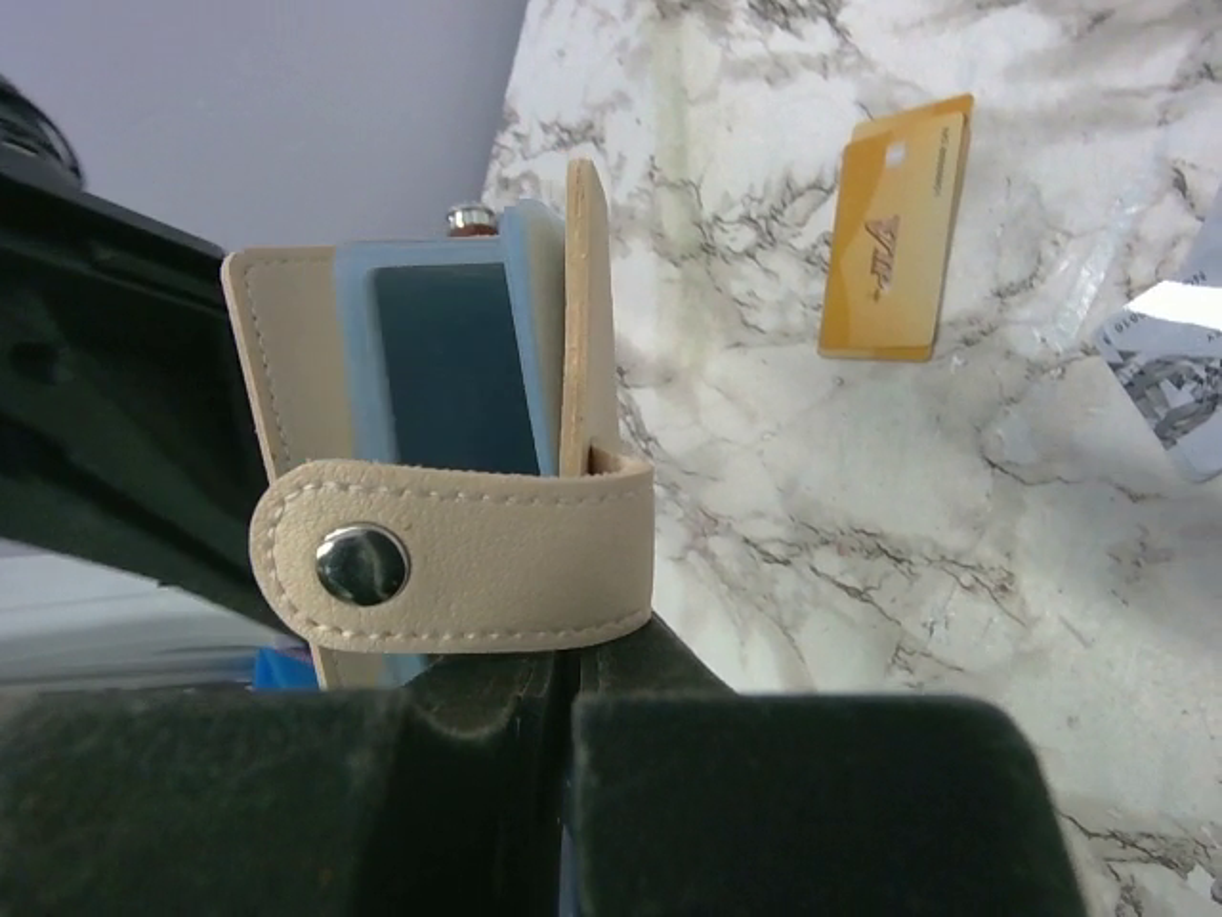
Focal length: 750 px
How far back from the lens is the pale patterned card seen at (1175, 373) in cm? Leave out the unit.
20.8
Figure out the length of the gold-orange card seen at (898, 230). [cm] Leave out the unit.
9.8
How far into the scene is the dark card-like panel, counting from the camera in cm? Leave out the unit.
11.5
